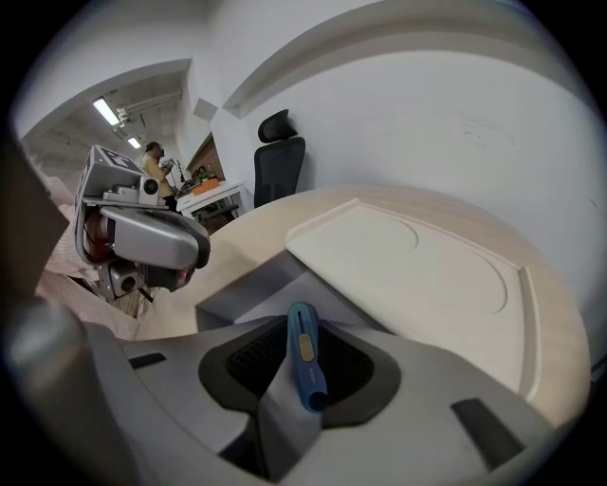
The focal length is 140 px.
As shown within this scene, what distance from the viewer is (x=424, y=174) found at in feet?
1.49

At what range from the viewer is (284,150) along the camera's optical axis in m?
0.78

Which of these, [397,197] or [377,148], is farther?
[377,148]

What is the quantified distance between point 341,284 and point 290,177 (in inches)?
31.78

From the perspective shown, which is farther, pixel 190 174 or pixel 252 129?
pixel 190 174

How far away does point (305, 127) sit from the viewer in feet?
2.29

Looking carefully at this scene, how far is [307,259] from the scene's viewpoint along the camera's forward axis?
14.2 centimetres

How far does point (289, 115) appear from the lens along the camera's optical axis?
70.7 centimetres

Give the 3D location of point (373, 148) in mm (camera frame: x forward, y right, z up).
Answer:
(544, 309, 434)

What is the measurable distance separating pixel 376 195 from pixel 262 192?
81.5 cm

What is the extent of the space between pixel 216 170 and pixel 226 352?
2.81m

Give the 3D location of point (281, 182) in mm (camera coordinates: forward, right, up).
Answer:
(857, -151, 388)

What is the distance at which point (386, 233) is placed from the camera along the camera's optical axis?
0.511ft

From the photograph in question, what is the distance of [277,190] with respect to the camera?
89.6 cm

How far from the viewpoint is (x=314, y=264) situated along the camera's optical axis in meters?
0.14

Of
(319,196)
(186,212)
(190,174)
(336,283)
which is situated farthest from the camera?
(190,174)

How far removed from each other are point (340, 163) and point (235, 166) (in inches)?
42.25
